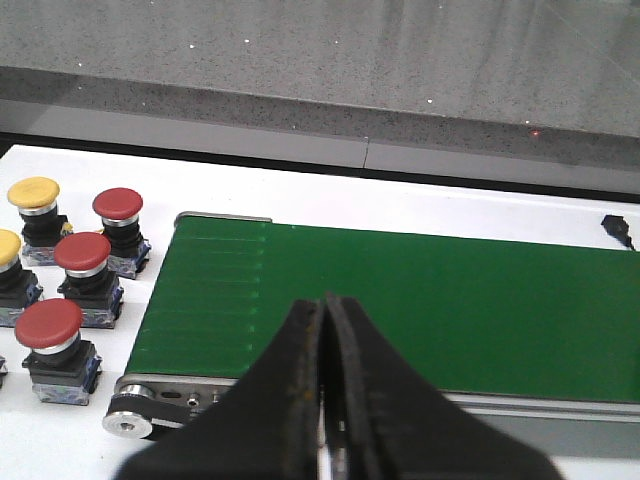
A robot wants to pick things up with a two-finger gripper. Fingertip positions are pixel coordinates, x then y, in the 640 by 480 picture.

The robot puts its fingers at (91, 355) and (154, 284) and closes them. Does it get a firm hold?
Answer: No

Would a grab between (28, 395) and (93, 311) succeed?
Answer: Yes

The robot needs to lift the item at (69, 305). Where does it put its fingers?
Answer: [[8, 368], [105, 328]]

